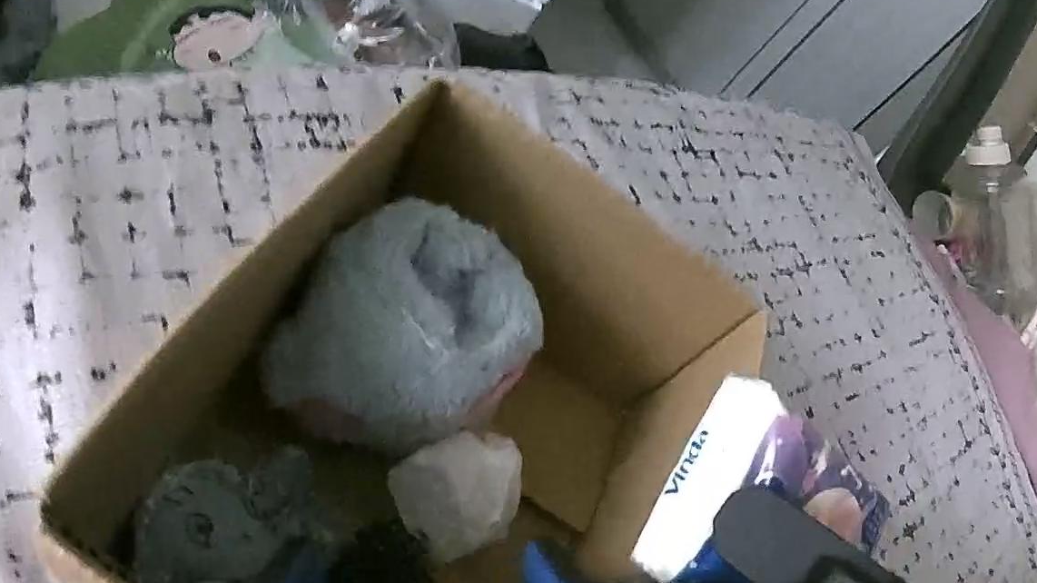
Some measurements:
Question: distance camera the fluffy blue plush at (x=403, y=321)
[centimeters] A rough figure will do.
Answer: 20 centimeters.

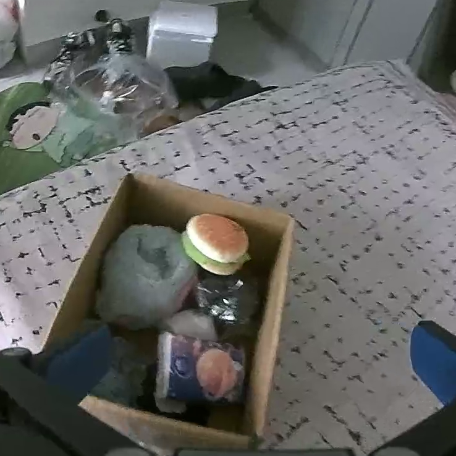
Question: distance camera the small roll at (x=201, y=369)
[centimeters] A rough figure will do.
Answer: 33 centimeters.

